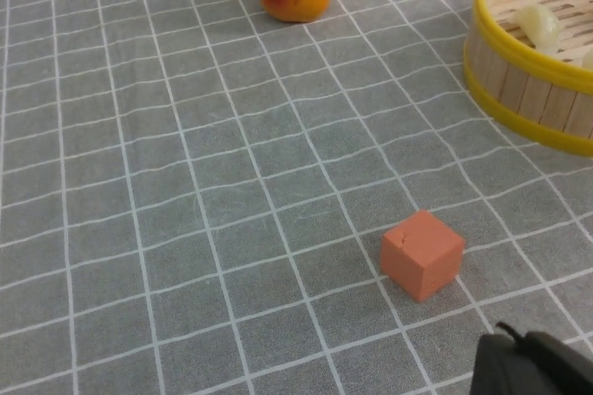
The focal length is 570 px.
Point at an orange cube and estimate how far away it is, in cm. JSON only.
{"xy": [421, 244], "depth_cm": 34.0}
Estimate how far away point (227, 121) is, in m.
0.484
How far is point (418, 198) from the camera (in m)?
0.412
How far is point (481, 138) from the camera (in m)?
0.451
